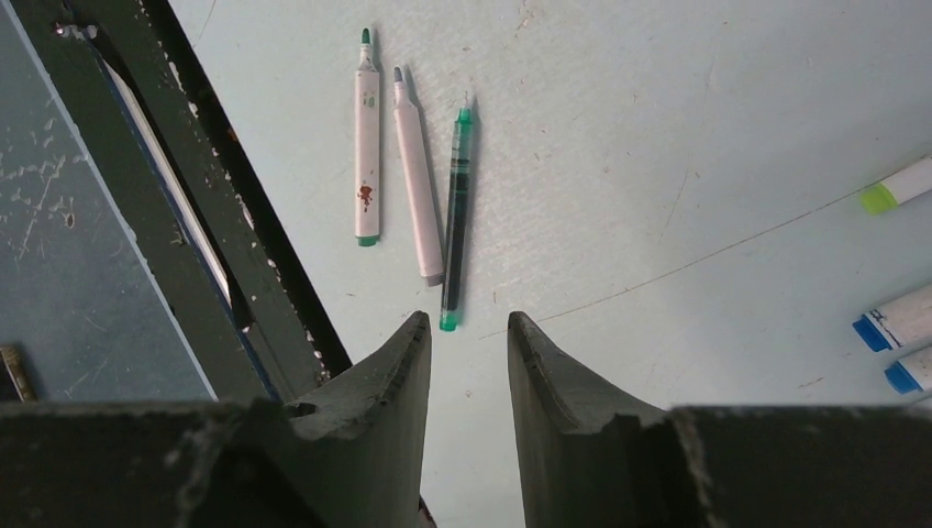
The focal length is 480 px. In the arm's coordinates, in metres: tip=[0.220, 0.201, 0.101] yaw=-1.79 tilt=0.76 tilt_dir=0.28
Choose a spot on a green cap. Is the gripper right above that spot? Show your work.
Green cap: pixel (878, 200)
Going straight down, the gripper lands at: (550, 259)
Error right in the image ~ 0.122 m
Error up in the image ~ 0.034 m
Image right, in the arm's axes = (cos(yaw), sin(yaw)) = (cos(-1.79), sin(-1.79)) = (-0.217, -0.976)
Image up, in the arm's axes = (-sin(yaw), cos(yaw)) = (0.976, -0.217)
Move = error right * image right + error up * image up = 0.122 * (-0.217, -0.976) + 0.034 * (0.976, -0.217) = (0.007, -0.126) m
Target = tip + move = (0.220, 0.201) + (0.007, -0.126) = (0.227, 0.075) m
Distance to move = sqrt(0.007**2 + (-0.126)**2) = 0.126 m
Lined up (within 0.02 m)? 0.126 >= 0.02, so no
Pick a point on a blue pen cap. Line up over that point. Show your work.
Blue pen cap: pixel (868, 332)
Going straight down, the gripper lands at: (550, 259)
Error right in the image ~ 0.126 m
Error up in the image ~ -0.015 m
Image right, in the arm's axes = (cos(yaw), sin(yaw)) = (cos(-1.79), sin(-1.79)) = (-0.217, -0.976)
Image up, in the arm's axes = (-sin(yaw), cos(yaw)) = (0.976, -0.217)
Move = error right * image right + error up * image up = 0.126 * (-0.217, -0.976) + (-0.015) * (0.976, -0.217) = (-0.042, -0.120) m
Target = tip + move = (0.220, 0.201) + (-0.042, -0.120) = (0.178, 0.081) m
Distance to move = sqrt((-0.042)**2 + (-0.120)**2) = 0.127 m
Lined up before the move (within 0.02 m)? 0.127 >= 0.02, so no
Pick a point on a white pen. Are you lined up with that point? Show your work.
White pen: pixel (406, 110)
Going straight down, the gripper lands at: (550, 259)
Error right in the image ~ -0.073 m
Error up in the image ~ 0.073 m
Image right, in the arm's axes = (cos(yaw), sin(yaw)) = (cos(-1.79), sin(-1.79)) = (-0.217, -0.976)
Image up, in the arm's axes = (-sin(yaw), cos(yaw)) = (0.976, -0.217)
Move = error right * image right + error up * image up = -0.073 * (-0.217, -0.976) + 0.073 * (0.976, -0.217) = (0.087, 0.055) m
Target = tip + move = (0.220, 0.201) + (0.087, 0.055) = (0.307, 0.256) m
Distance to move = sqrt(0.087**2 + 0.055**2) = 0.103 m
Lined up (within 0.02 m)? 0.103 >= 0.02, so no
